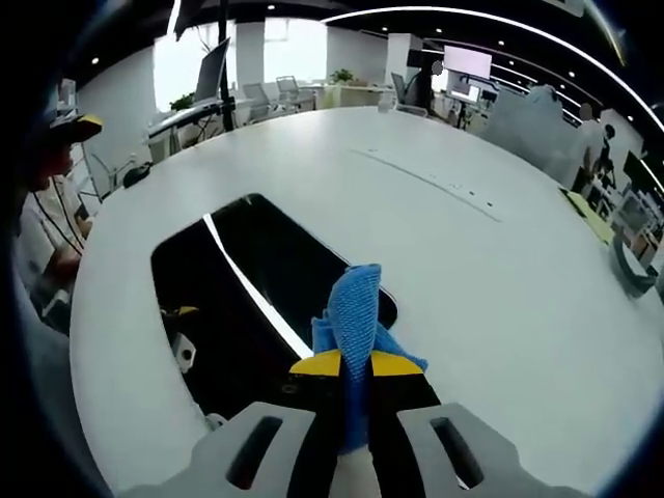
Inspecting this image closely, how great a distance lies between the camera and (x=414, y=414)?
52 mm

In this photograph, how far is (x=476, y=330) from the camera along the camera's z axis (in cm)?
14.2

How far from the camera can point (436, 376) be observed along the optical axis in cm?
12.0

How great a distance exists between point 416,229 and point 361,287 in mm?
132

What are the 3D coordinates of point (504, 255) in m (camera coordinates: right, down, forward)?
(0.181, 0.002, 0.201)

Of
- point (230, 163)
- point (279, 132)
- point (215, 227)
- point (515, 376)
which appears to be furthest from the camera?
point (279, 132)

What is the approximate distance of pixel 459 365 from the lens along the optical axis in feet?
0.406

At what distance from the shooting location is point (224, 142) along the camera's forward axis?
1.535ft

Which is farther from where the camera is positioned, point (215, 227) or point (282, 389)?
point (215, 227)

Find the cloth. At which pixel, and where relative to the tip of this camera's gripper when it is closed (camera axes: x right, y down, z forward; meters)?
(358, 311), offset (-0.004, -0.026, -0.017)

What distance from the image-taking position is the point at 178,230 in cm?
21.4

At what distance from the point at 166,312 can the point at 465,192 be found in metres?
0.401

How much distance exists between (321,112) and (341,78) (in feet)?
12.024

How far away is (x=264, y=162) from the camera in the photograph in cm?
34.3

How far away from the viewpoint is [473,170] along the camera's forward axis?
1.209 feet

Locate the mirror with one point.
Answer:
(250,280)

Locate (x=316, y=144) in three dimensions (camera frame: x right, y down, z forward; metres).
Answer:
(-0.058, -0.224, 0.406)

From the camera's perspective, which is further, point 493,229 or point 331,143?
point 331,143

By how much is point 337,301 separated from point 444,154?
45.2 cm
